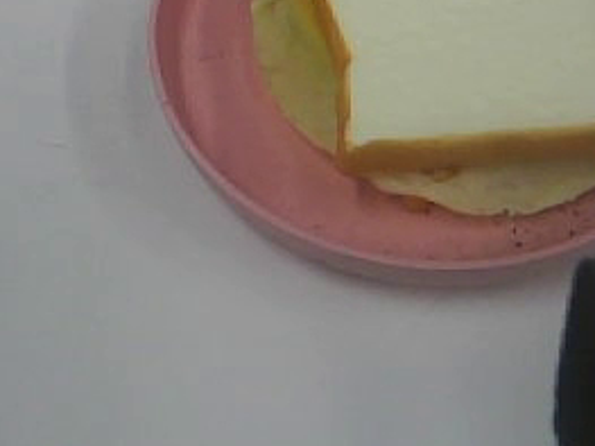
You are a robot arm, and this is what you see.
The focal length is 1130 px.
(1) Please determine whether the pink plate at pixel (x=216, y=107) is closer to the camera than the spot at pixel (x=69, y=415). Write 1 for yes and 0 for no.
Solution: 0
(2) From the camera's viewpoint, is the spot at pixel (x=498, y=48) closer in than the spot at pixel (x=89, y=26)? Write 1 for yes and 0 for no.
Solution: 1
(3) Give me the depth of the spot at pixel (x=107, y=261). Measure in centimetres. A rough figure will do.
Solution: 40 centimeters
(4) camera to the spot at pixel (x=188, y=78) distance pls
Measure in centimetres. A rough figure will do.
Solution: 44 centimeters
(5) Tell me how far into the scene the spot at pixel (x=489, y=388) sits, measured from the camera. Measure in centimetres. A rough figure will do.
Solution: 39 centimeters
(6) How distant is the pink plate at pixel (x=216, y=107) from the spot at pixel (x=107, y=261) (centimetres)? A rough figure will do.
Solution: 7 centimeters
